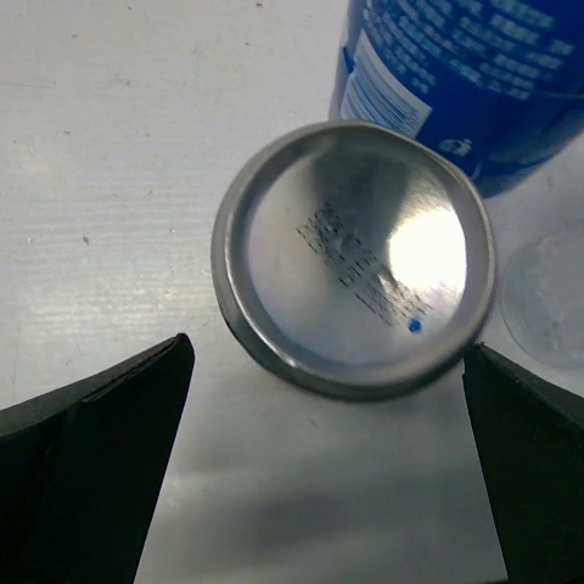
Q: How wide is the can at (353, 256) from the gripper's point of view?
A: approx. 4.8 cm
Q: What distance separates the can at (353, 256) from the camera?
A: approx. 7.6 cm
